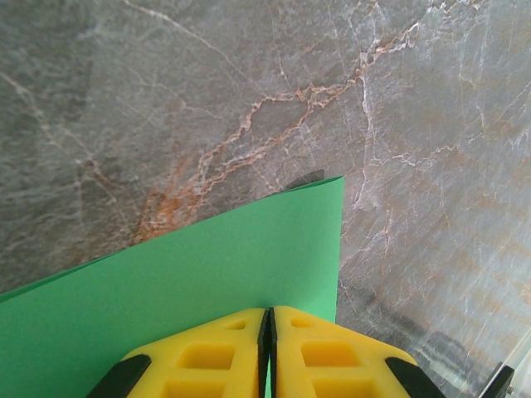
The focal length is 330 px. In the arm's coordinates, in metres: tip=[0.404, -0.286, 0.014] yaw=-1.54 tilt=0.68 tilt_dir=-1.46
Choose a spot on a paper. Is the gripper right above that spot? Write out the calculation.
Paper: at (207, 274)
Where the gripper would land: (265, 320)
Gap right in the picture ≈ -0.016 m
Gap up in the picture ≈ 0.026 m
Picture right, in the arm's axes = (cos(yaw), sin(yaw)) = (cos(-1.54), sin(-1.54)) = (0.031, -1.000)
Picture up, in the arm's axes = (-sin(yaw), cos(yaw)) = (1.000, 0.031)
Move = gap right · picture right + gap up · picture up = -0.016 · (0.031, -1.000) + 0.026 · (1.000, 0.031) = (0.026, 0.017) m
Goal = tip + move = (0.404, -0.286) + (0.026, 0.017) = (0.430, -0.269) m
Length of the move = √(0.026² + 0.017²) = 0.031 m
Lined up (within 0.02 m)? 0.031 ≥ 0.02, so no
